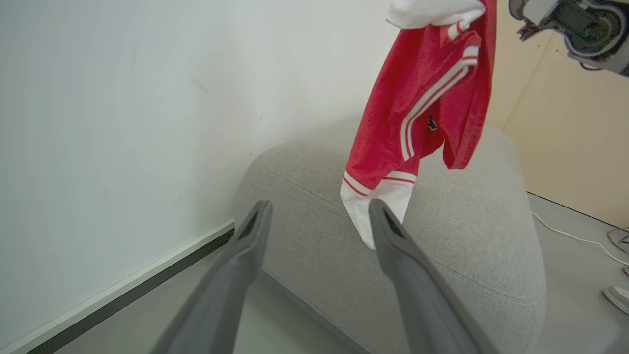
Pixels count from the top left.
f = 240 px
Operator: How far does the camera sit from the beige panel at (565, 147), in cm? No need to be exact. Use a full sentence.
Robot: From the viewpoint of this photo, the beige panel at (565, 147) is 112 centimeters away.
Operator: If I'm looking through this camera, how far away is the seat at (467, 246), in cm? No need to be exact. Use a full sentence.
Robot: From where the picture was taken, the seat at (467, 246) is about 34 centimeters away.
Operator: Please identify which of the point at (192, 108) and the point at (448, 259) is nearest the camera. Use a full sentence.
Robot: Measured from the camera, the closer of the point at (192, 108) and the point at (448, 259) is the point at (448, 259).
Operator: depth from camera for the point at (556, 219)
(Unit: cm) No need to be exact. Use a full sentence.
Robot: The point at (556, 219) lies at roughly 114 centimeters from the camera.
Operator: Which is the closer of the two, the point at (368, 85) or the point at (322, 295)? Use a full sentence.
Robot: The point at (368, 85) and the point at (322, 295) differ in depth, and the closer of them is the point at (322, 295).
